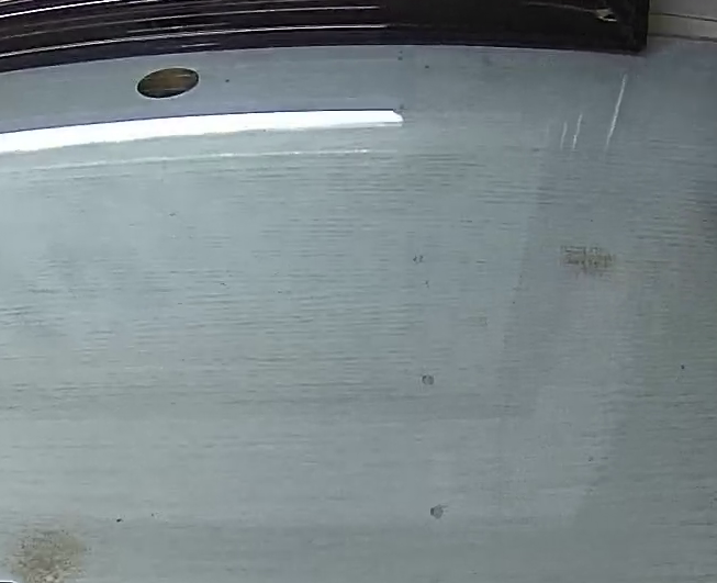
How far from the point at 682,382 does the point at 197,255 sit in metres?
0.213

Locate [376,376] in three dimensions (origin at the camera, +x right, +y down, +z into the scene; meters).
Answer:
(0.007, 0.032, 0.310)

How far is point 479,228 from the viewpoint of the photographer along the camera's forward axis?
375mm

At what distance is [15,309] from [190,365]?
0.294ft

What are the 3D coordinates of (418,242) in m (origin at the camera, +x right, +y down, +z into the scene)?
(0.027, -0.022, 0.367)

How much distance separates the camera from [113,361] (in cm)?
31.4

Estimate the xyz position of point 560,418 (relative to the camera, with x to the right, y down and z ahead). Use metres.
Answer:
(0.075, 0.046, 0.296)

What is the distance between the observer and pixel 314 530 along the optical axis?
261 millimetres

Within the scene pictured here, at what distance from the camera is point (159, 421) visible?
11.53 inches

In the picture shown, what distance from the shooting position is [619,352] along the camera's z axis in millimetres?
320

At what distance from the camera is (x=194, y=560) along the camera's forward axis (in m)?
0.252

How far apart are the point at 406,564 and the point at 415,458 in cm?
4.2

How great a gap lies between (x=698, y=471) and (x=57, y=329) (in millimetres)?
260

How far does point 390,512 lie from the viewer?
26.6 centimetres

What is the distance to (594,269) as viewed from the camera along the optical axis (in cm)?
35.6

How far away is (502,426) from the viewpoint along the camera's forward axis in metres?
0.292
